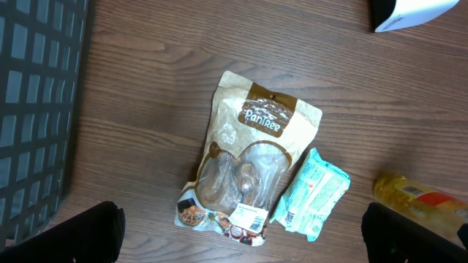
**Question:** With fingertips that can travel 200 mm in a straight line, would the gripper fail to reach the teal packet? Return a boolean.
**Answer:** True

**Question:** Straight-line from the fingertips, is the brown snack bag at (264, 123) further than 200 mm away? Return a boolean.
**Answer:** True

